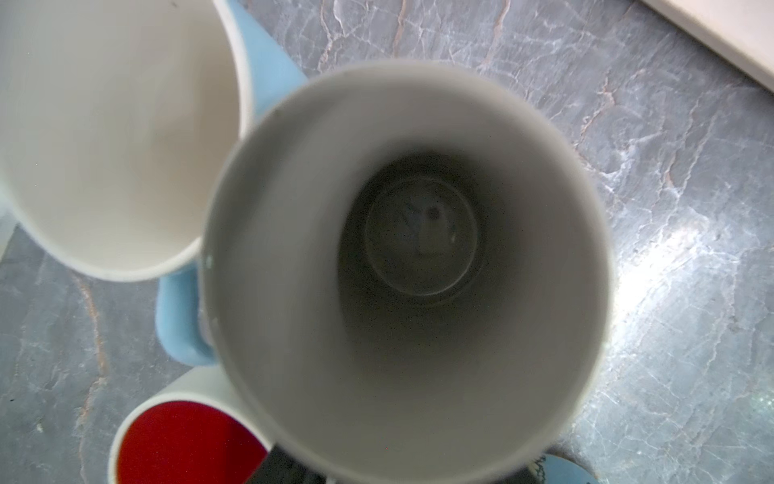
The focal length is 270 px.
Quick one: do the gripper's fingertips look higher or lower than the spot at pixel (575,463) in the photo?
Higher
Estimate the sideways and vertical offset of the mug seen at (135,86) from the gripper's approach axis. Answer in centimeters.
Left 8.4 centimeters; up 9.0 centimeters
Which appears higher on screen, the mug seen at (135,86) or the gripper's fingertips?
The mug seen at (135,86)
